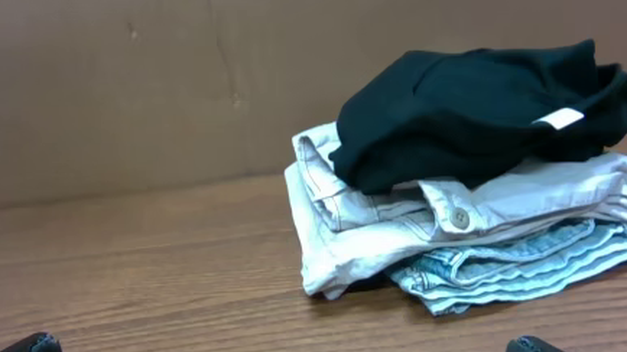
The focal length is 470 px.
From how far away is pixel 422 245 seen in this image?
35.2 centimetres

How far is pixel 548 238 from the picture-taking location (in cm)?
37.0

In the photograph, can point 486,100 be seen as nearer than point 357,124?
Yes

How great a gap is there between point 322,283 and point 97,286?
0.814 feet

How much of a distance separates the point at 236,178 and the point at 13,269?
0.965 feet

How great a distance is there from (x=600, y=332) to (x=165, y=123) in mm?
516

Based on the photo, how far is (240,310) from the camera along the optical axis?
39.3 centimetres

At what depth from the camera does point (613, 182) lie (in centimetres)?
36.5

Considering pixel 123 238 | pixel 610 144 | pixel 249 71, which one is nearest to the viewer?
pixel 610 144

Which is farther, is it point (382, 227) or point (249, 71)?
point (249, 71)

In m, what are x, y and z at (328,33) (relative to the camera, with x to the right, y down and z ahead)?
(0.017, -0.167, 0.557)

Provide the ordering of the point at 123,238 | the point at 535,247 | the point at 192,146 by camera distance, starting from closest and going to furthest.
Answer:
the point at 535,247, the point at 123,238, the point at 192,146

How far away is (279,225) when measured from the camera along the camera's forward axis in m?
0.516

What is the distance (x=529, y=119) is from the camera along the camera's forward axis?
0.355 metres

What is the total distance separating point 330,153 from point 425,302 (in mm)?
164

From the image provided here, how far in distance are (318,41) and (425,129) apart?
0.872ft

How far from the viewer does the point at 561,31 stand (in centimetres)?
55.9

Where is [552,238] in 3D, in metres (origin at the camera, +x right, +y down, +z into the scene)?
(0.183, 0.049, 0.370)

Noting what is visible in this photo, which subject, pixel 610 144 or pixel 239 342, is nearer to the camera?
pixel 239 342

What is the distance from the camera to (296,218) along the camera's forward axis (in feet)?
1.648

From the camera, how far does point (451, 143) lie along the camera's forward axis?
1.131 feet

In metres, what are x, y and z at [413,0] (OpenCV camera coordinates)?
(0.112, -0.198, 0.541)

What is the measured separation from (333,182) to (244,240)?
0.127 meters
